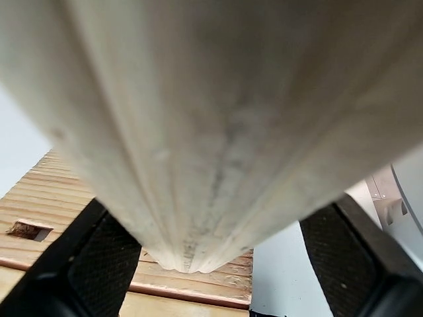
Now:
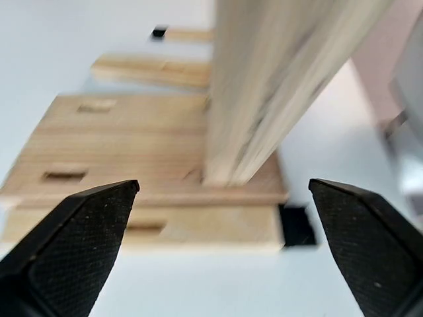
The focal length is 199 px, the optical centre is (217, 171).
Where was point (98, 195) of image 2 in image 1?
on the gripper
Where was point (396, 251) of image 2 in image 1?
on the gripper
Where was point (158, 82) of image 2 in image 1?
hidden
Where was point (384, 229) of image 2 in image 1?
on the gripper
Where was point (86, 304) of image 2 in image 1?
on the gripper
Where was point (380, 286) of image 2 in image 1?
on the gripper
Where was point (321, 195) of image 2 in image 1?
on the gripper
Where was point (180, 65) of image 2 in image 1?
hidden
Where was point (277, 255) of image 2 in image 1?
out of view
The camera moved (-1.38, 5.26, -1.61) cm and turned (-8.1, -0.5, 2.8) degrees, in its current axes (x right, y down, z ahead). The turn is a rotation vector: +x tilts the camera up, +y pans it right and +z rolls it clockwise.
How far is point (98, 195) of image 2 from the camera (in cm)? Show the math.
In image 1: it moves with the camera, so can't triangulate
Depth by eye ≈ 7.2 cm
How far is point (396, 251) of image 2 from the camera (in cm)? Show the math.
In image 1: it moves with the camera, so can't triangulate
Depth by eye ≈ 5.3 cm
